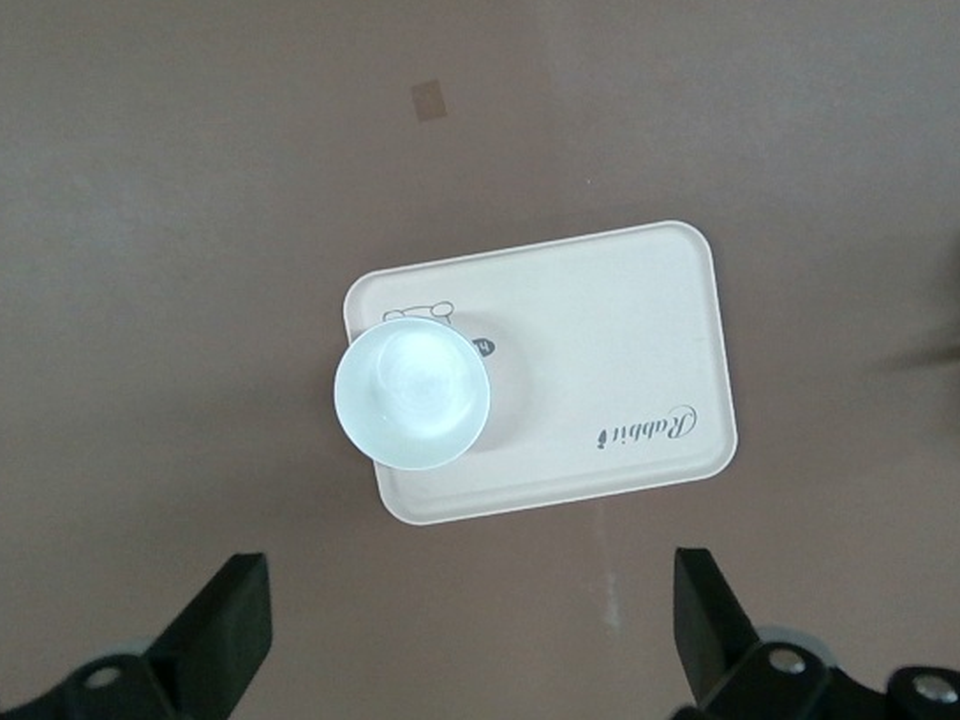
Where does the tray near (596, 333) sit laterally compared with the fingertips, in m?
0.075 metres to the right.
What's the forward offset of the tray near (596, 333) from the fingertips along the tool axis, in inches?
16.1 inches.
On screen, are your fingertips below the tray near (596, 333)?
Yes.
